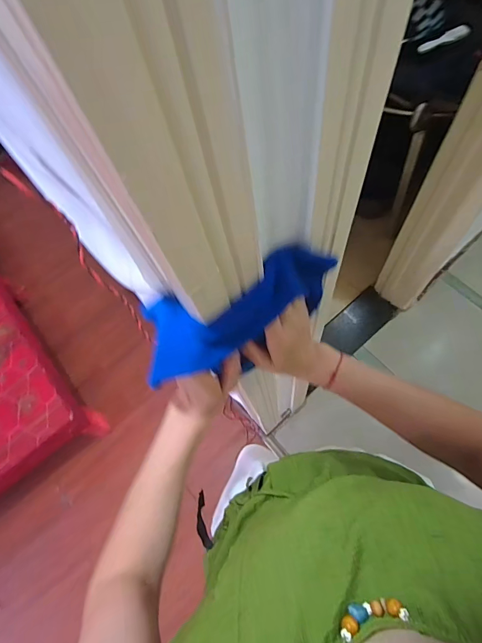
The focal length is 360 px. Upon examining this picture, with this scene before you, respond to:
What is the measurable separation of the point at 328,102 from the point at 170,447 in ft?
1.27

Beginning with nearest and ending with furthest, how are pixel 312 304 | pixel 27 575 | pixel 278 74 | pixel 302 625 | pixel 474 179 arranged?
1. pixel 278 74
2. pixel 302 625
3. pixel 312 304
4. pixel 474 179
5. pixel 27 575

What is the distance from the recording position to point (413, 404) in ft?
1.41

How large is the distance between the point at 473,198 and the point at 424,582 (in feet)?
3.34

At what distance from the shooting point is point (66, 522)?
4.689 ft

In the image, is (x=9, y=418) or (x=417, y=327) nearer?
(x=9, y=418)

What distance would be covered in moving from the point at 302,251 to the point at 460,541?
25.8cm

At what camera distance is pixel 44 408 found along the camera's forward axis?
48.10 inches

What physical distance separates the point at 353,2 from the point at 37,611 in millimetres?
1853

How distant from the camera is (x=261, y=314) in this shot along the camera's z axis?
0.36 meters

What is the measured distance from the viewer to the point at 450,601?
0.701ft

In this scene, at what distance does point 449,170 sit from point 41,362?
4.706 feet

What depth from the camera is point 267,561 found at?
0.838 feet

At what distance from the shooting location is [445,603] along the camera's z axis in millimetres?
214

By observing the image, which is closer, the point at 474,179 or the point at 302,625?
the point at 302,625

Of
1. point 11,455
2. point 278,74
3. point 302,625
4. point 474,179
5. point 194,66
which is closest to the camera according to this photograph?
point 194,66

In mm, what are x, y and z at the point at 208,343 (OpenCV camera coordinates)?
(-31, 21, 340)

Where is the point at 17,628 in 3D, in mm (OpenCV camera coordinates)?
(-804, 1105, 1287)

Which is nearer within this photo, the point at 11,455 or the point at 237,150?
the point at 237,150

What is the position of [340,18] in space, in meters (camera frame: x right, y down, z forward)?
(0.050, -0.153, 0.181)

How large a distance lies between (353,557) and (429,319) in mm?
1501

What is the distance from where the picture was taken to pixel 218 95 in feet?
0.54

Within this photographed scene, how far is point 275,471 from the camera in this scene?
0.49 meters
